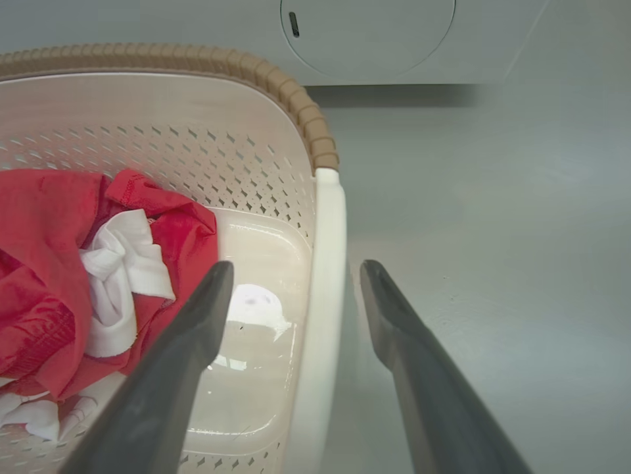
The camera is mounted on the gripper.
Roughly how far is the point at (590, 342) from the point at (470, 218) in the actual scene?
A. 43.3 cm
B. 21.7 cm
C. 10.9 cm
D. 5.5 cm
C
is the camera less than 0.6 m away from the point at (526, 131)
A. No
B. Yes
B
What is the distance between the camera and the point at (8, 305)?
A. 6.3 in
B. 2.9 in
A
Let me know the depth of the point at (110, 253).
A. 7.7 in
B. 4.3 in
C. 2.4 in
A
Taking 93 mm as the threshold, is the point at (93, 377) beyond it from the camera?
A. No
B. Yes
B
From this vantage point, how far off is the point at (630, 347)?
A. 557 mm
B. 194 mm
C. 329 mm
B
